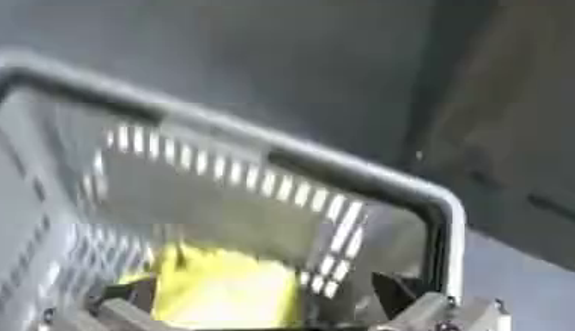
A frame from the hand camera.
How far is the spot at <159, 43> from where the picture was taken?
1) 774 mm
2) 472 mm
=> 1
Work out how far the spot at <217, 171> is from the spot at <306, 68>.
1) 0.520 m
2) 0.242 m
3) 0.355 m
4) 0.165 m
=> 3
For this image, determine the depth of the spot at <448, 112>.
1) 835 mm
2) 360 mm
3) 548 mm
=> 3
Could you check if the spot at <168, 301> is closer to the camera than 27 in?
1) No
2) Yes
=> 2
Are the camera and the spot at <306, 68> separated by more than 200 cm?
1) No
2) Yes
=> 1
